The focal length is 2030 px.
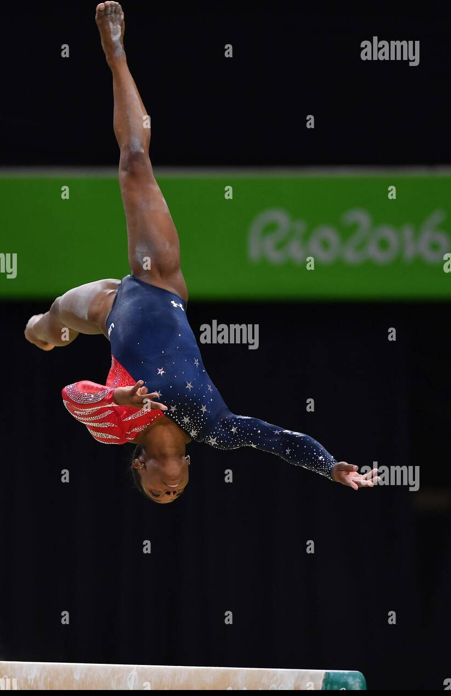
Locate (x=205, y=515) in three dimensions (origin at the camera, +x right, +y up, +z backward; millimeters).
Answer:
(-109, -892, -10776)

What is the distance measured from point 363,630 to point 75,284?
238 centimetres

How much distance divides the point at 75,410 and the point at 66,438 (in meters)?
3.83

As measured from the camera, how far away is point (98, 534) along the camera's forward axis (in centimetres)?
1075

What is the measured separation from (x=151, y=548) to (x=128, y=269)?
1.48m

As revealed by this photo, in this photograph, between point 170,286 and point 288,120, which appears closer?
point 170,286

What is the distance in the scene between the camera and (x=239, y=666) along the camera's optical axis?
10.7 meters

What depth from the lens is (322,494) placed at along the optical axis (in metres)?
10.8

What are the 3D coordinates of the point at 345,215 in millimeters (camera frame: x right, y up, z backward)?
(634, 702, -10706)

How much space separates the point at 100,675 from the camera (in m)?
7.59

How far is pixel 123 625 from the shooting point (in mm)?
10711

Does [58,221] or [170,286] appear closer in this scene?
[170,286]

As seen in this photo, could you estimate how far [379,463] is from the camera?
1080 cm

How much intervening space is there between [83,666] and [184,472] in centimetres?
89

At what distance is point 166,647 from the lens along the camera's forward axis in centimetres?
1073

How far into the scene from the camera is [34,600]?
10760mm

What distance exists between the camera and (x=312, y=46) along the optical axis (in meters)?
11.2

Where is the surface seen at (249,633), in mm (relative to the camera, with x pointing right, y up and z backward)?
(125, -1507, -10694)

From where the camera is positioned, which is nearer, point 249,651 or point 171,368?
point 171,368

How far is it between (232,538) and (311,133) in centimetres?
227

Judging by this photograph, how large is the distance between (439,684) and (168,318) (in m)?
4.22
